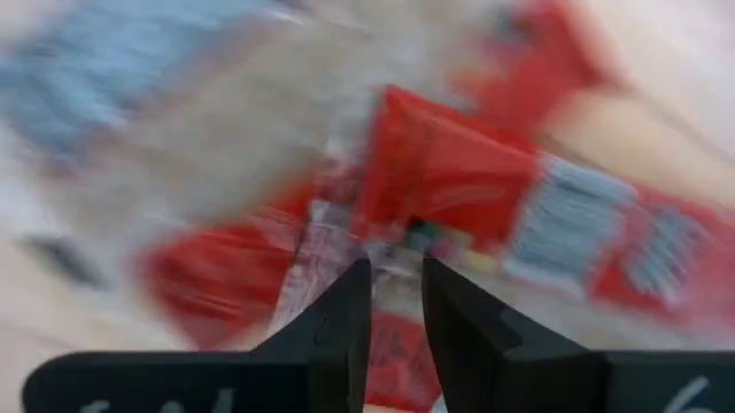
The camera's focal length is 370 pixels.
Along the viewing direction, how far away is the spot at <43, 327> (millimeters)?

123

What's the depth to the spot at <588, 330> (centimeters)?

13.4

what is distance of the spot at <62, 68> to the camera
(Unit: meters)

0.107

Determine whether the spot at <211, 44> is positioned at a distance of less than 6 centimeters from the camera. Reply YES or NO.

NO

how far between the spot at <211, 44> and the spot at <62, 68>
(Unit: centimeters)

4.3

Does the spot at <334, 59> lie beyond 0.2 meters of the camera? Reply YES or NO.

NO

